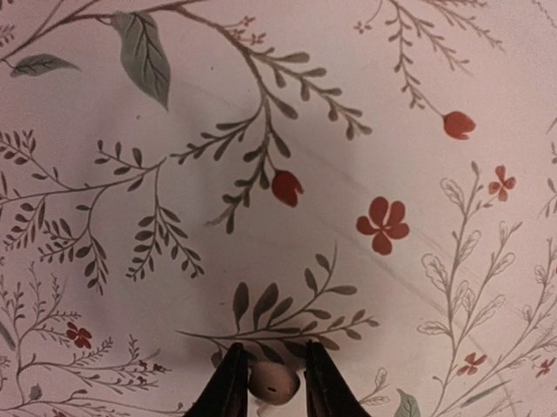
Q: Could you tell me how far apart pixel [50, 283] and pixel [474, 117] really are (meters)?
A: About 0.168 meters, straight-line.
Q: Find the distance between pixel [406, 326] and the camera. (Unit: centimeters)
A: Roughly 9.1 centimeters from the viewpoint.
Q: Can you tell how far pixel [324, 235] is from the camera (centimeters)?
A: Estimated at 8.6 centimeters.
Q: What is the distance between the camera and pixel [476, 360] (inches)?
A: That's 3.7 inches.
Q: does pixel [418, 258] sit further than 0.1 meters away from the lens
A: No
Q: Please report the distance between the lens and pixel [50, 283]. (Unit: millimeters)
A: About 96 millimeters.
